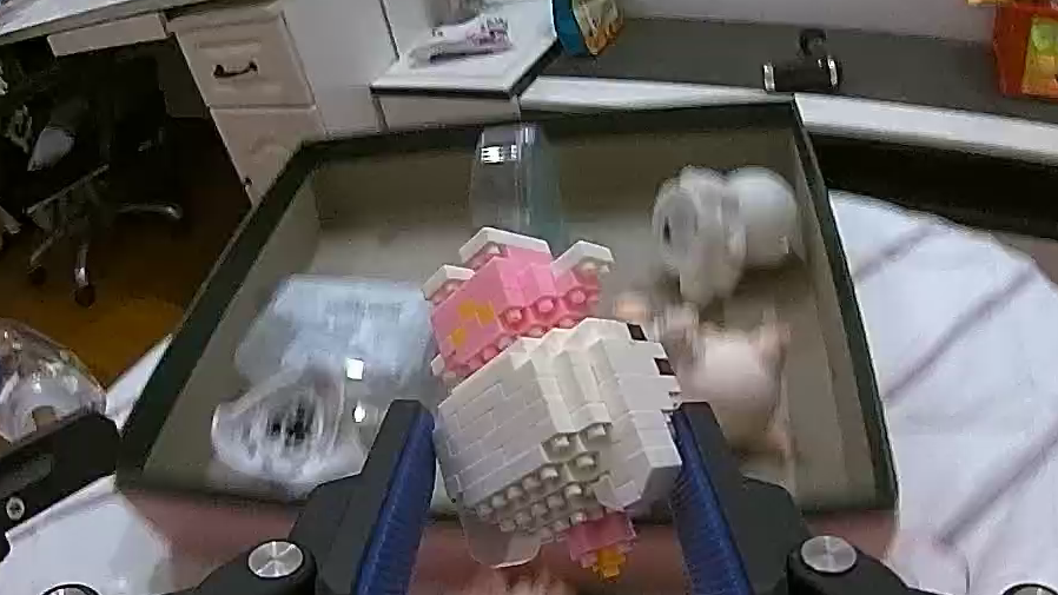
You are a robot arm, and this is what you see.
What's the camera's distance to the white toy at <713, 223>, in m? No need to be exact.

0.31

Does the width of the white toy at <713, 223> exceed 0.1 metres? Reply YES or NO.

NO.

